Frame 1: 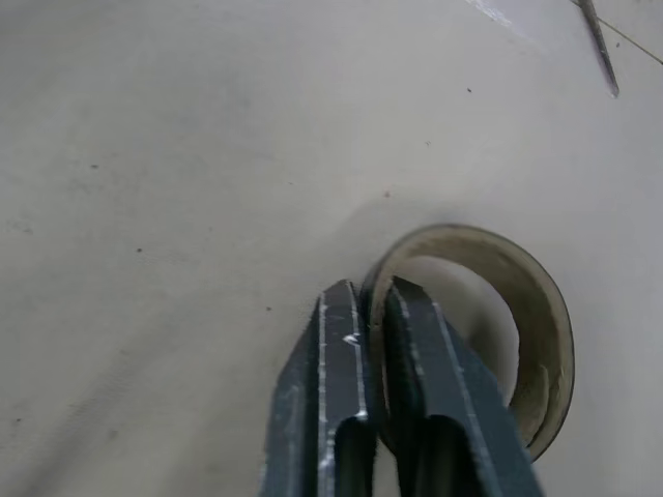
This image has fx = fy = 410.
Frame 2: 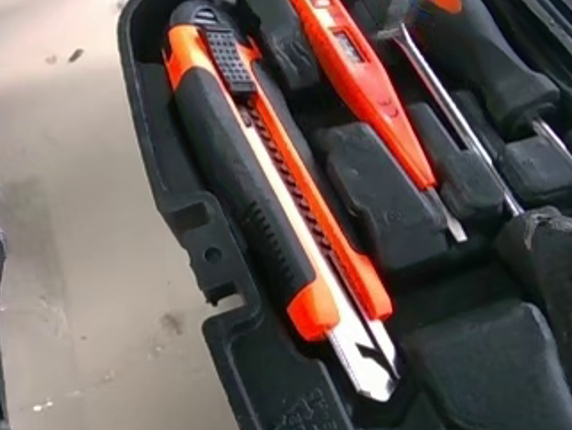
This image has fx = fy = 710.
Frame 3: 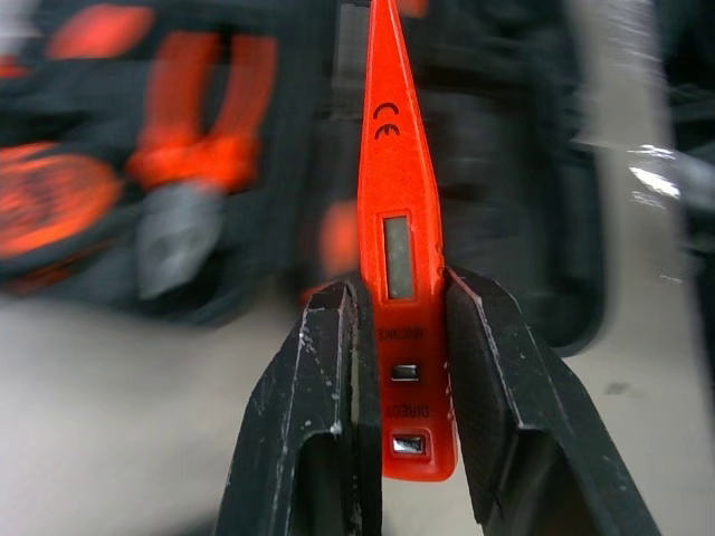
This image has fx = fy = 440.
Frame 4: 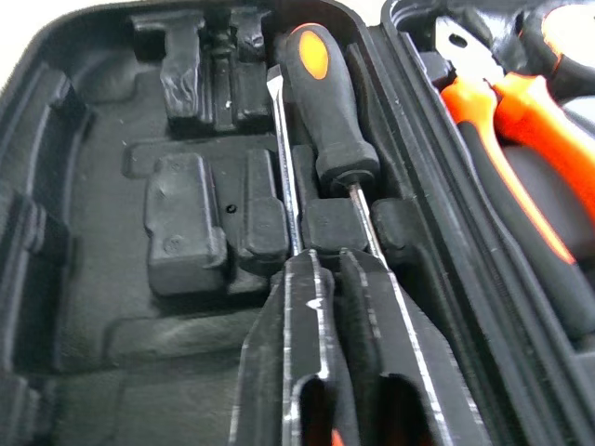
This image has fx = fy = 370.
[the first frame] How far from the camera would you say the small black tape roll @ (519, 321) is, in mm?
98
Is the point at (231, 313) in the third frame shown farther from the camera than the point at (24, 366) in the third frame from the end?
No.
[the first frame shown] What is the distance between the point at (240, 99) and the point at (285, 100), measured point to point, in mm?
12
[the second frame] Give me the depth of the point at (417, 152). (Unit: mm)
221
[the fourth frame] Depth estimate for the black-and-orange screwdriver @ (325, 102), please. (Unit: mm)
135
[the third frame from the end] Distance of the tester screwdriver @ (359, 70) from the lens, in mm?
236
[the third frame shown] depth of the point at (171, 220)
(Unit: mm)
173
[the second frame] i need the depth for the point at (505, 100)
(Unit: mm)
227
